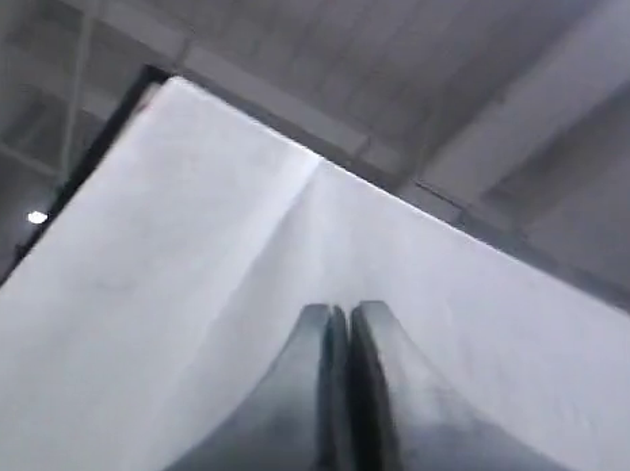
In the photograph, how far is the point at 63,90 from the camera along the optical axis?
2.80 m

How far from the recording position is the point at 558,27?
5.960 ft

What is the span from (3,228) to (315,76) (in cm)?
201.3

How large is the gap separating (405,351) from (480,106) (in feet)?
7.10

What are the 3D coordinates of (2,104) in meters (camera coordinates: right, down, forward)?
(-1.273, -0.536, 2.778)

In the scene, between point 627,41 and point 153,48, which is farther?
point 153,48

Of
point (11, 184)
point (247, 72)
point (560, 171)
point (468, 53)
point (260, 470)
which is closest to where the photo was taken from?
point (260, 470)

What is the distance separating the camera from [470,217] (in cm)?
242.4

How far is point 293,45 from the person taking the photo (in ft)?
7.33

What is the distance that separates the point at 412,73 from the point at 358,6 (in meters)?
0.29

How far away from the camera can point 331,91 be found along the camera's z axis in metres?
2.35

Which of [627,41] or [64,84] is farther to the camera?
[64,84]

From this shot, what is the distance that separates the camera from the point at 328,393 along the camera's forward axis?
8.9 cm

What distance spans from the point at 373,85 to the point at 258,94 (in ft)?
1.52

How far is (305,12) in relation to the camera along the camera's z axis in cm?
210.2

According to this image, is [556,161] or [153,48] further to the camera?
[153,48]

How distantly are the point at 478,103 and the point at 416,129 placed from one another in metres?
0.27

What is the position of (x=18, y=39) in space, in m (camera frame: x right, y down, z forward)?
(-1.139, -0.755, 2.607)

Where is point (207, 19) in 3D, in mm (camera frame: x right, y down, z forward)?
(-368, -745, 2288)

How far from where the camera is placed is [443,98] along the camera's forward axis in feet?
7.14

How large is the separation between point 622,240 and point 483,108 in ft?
2.24

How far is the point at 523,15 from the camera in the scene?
1.83 m

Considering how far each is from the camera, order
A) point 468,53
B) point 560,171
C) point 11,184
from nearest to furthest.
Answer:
point 468,53
point 560,171
point 11,184
